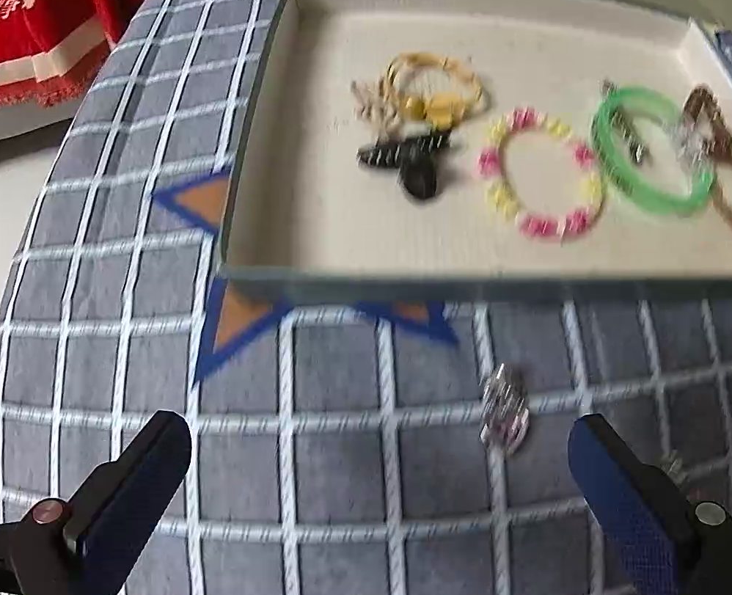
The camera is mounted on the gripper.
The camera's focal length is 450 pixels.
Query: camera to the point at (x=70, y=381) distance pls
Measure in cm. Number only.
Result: 17.7
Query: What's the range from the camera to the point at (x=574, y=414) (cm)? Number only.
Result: 16.2
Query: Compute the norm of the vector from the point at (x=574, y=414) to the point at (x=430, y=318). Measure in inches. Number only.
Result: 2.8
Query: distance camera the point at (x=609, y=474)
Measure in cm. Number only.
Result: 8.2
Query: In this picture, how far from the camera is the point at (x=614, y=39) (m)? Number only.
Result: 0.247
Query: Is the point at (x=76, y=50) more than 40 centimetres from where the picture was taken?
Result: Yes
